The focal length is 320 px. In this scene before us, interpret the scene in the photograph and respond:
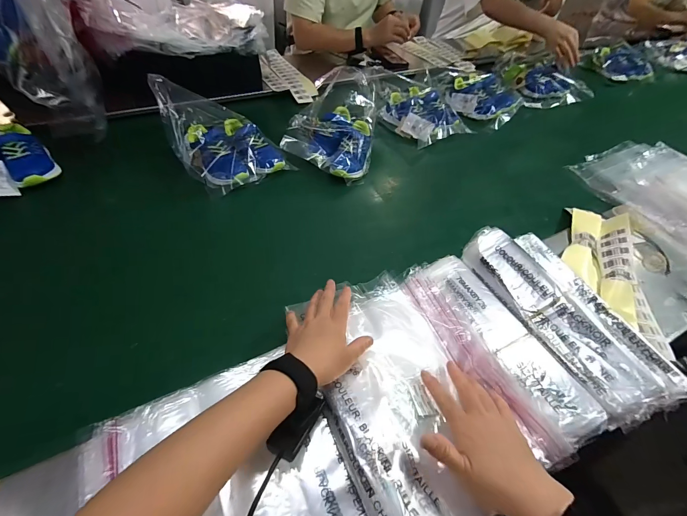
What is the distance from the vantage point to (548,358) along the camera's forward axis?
0.41 meters

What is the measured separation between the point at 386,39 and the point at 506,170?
2.158ft

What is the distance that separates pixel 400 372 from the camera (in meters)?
0.41

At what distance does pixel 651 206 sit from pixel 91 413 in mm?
1283

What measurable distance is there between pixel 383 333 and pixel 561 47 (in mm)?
1195

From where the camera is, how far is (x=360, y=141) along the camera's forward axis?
2.355 feet

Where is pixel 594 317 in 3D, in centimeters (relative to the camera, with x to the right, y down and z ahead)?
(31.5, 7.5, 39.7)

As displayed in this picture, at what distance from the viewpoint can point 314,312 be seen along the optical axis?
0.42 meters

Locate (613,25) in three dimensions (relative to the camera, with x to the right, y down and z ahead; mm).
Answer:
(1394, -1203, 1633)

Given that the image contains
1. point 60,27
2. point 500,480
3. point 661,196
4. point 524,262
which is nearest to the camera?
point 500,480

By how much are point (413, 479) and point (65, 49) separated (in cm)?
90.7

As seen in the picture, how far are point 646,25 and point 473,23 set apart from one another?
107.6cm

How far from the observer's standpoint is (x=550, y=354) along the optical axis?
0.41 m

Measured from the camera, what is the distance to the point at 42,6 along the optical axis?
565 mm

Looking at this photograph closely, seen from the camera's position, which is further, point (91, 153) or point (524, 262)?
point (91, 153)

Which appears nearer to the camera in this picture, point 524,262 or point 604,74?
point 524,262

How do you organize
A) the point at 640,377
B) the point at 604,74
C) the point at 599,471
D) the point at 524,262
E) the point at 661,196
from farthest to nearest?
1. the point at 604,74
2. the point at 599,471
3. the point at 661,196
4. the point at 524,262
5. the point at 640,377

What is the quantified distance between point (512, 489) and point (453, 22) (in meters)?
1.69

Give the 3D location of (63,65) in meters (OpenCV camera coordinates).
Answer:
(-0.537, -0.369, 0.606)

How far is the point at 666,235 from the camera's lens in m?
0.65

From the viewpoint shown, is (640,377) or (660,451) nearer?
(640,377)

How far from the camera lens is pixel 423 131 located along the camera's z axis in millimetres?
825

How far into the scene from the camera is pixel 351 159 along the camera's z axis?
0.71 m
